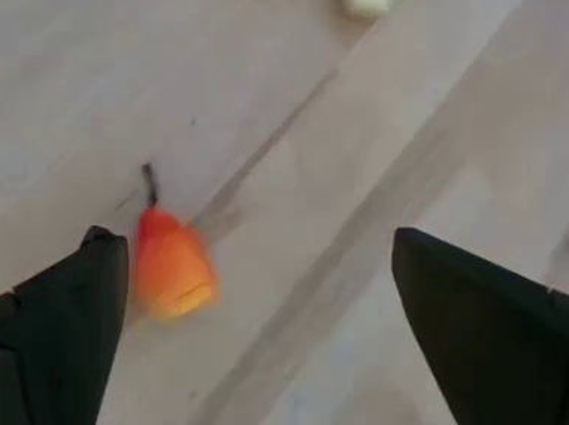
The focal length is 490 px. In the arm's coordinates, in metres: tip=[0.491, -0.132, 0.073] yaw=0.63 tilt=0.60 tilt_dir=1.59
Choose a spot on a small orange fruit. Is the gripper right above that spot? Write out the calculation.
Small orange fruit: at (170, 266)
Where the gripper would land: (189, 239)
Error right in the picture ≈ -0.006 m
Error up in the picture ≈ -0.009 m
Picture right, in the arm's axes = (cos(yaw), sin(yaw)) = (cos(0.63), sin(0.63)) = (0.808, 0.589)
Picture up, in the arm's axes = (-sin(yaw), cos(yaw)) = (-0.589, 0.808)
Move = error right × picture right + error up × picture up = -0.006 × (0.808, 0.589) + (-0.009) × (-0.589, 0.808) = (0.000, -0.011) m
Target = tip + move = (0.491, -0.132) + (0.000, -0.011) = (0.491, -0.143) m
Length of the move = √(0.000² + (-0.011)²) = 0.011 m
Lined up (within 0.02 m)? 0.011 < 0.02, so yes
